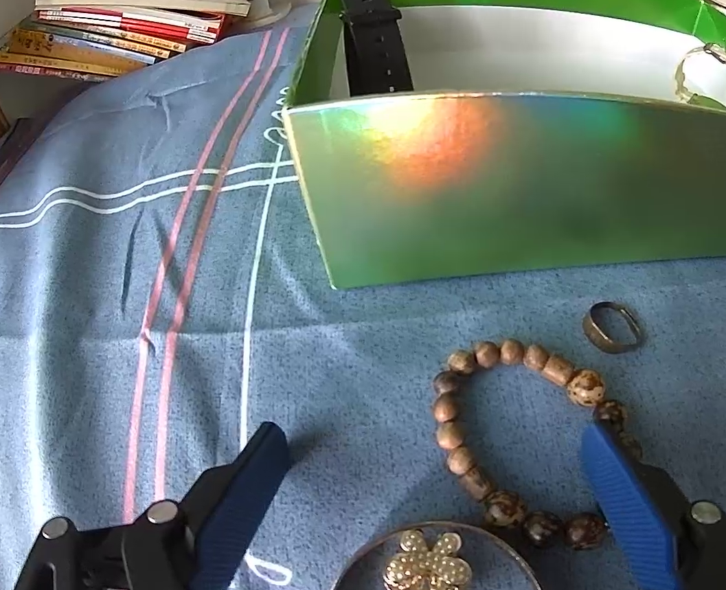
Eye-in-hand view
Checking: how far is point x=597, y=380 from my camera right now? ~4.4 inches
What distance is the green box located at x=570, y=187 from the camera at? ~4.3 inches
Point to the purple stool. This image doesn't seem to have a purple stool in it.
Find out if point x=172, y=175 is farther than 20 inches from the camera
Return a boolean. False
Less than 2 inches between the lens and the pearl brooch? Return a boolean. False
The black watch strap located at x=373, y=33 and point x=503, y=341: distance? ~4.8 inches
